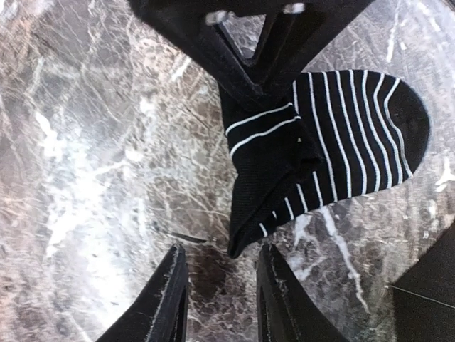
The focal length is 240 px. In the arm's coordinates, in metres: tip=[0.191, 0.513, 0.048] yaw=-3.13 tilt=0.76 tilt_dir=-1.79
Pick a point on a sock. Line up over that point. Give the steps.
Sock: pixel (364, 119)
Where the gripper would land: (209, 243)
Error right in the picture ~ 0.095 m
Error up in the picture ~ 0.069 m
Picture right, in the arm's axes = (cos(yaw), sin(yaw)) = (cos(-3.13), sin(-3.13)) = (-1.000, -0.012)
Picture up, in the arm's axes = (-sin(yaw), cos(yaw)) = (0.012, -1.000)
Move = error right * picture right + error up * picture up = 0.095 * (-1.000, -0.012) + 0.069 * (0.012, -1.000) = (-0.094, -0.070) m
Target = tip + move = (0.191, 0.513) + (-0.094, -0.070) = (0.097, 0.443) m
Length of the move = sqrt((-0.094)**2 + (-0.070)**2) = 0.117 m
Already lined up (within 0.02 m)? 0.117 >= 0.02, so no
